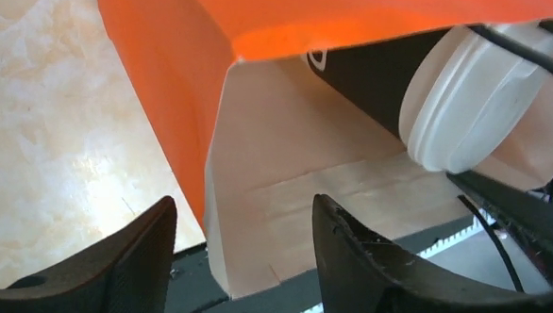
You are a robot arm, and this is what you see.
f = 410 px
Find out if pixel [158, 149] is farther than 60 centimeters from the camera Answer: No
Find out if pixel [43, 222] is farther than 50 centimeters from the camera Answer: No
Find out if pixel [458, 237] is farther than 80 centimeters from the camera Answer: No
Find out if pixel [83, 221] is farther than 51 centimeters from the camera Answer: No
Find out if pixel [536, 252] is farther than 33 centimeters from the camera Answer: No
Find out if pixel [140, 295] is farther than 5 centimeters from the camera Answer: Yes
